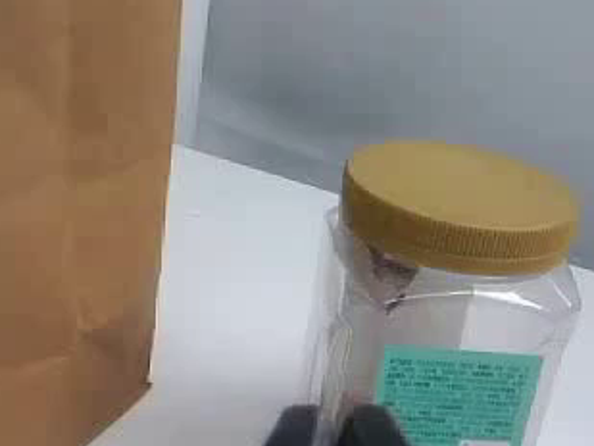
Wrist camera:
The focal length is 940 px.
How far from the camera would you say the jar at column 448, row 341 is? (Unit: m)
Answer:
0.343 m
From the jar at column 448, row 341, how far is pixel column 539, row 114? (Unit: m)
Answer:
0.512 m
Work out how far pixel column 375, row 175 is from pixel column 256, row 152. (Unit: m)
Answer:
0.627 m
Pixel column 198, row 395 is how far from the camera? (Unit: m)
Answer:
0.494 m
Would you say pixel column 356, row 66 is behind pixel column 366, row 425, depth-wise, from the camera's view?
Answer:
yes
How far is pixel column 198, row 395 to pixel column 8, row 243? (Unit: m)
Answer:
0.175 m
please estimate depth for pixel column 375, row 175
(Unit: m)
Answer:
0.363 m
